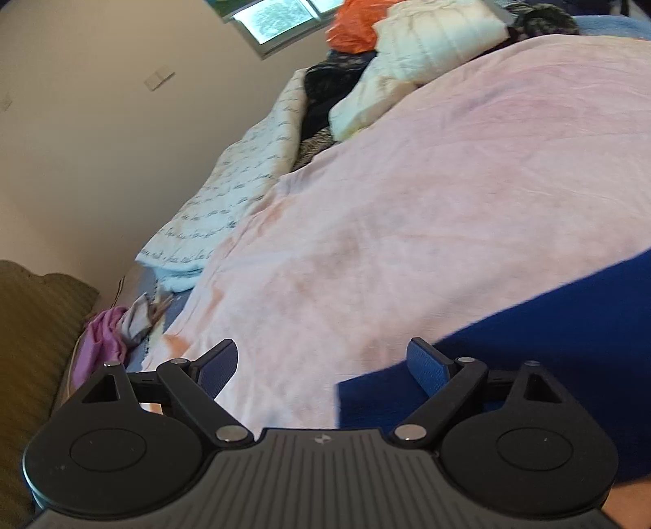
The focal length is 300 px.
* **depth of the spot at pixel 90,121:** 1.236 metres.
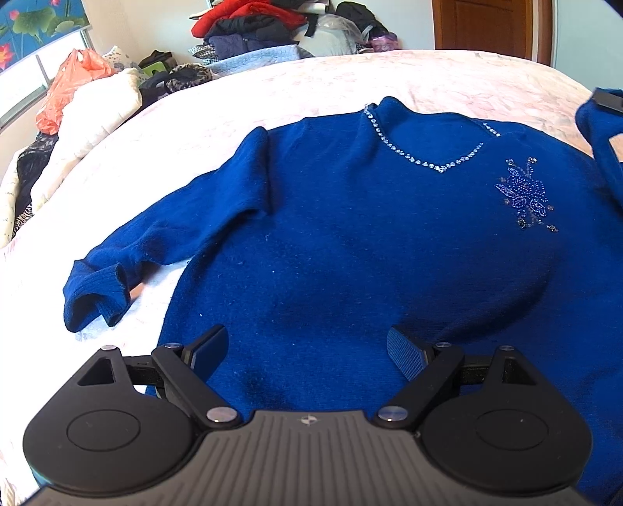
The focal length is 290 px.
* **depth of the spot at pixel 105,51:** 1.551 metres.
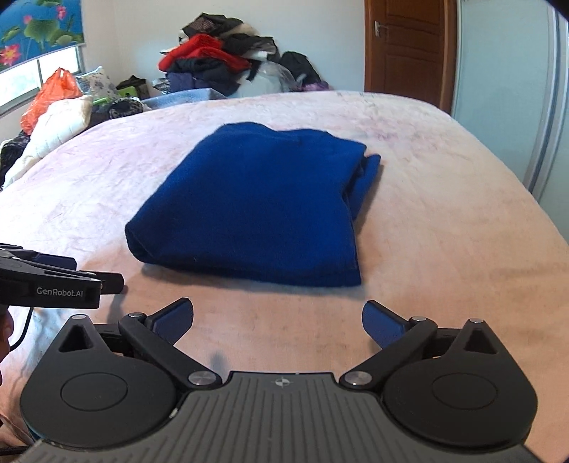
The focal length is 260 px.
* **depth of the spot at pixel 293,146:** 0.302 metres.
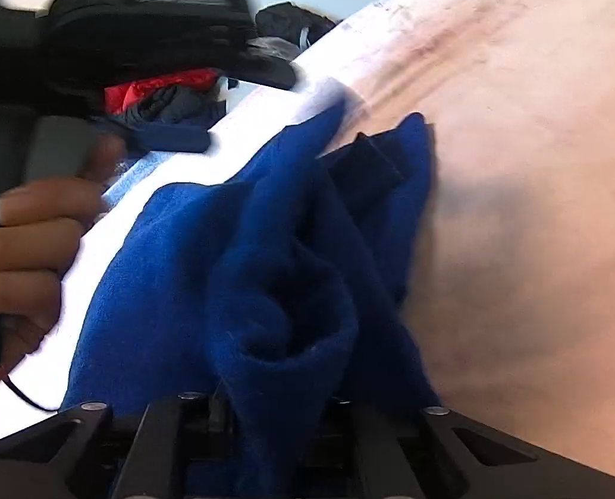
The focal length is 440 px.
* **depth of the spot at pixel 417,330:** 0.151 metres.
